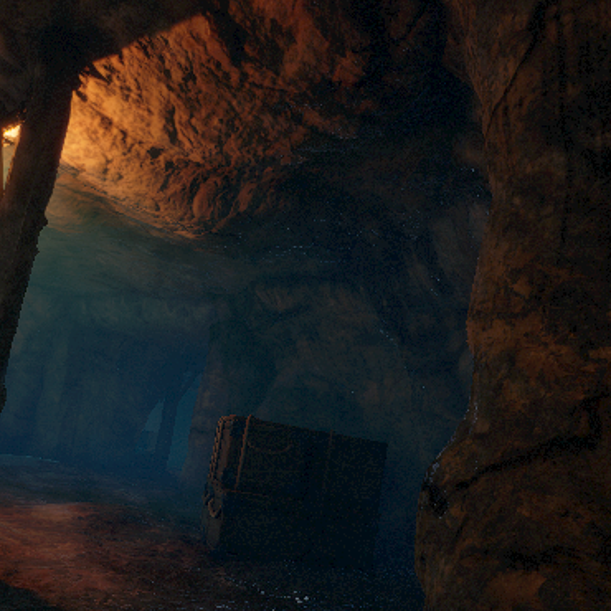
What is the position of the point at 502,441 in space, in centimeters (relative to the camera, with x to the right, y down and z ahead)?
(96, 68, 261)

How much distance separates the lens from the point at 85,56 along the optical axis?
5.34m

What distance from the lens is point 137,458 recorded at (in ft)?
63.6

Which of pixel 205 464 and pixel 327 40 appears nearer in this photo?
pixel 327 40

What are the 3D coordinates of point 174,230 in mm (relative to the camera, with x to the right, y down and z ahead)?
(-2121, -1155, 8581)

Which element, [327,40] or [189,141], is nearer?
[327,40]

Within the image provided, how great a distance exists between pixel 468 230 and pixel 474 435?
5422mm

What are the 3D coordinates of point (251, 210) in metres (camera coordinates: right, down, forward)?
(-0.82, -1.34, 8.03)

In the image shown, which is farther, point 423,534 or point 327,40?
point 327,40

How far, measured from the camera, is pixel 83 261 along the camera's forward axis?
1304 centimetres

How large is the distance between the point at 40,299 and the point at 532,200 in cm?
1534

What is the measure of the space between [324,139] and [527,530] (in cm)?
492

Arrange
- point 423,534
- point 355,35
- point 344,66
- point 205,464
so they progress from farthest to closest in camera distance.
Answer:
1. point 205,464
2. point 344,66
3. point 355,35
4. point 423,534

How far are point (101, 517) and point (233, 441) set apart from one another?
2259 millimetres

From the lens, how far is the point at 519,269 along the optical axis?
305cm

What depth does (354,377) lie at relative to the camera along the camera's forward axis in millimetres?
11939

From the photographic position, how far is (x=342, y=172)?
7.45 metres

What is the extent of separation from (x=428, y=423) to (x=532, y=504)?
8.15 metres

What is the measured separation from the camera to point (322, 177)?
7641mm

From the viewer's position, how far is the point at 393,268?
978cm

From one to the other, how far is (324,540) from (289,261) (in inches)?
231

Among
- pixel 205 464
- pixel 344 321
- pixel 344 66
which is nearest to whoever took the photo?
pixel 344 66

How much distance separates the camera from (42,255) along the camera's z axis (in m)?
12.5
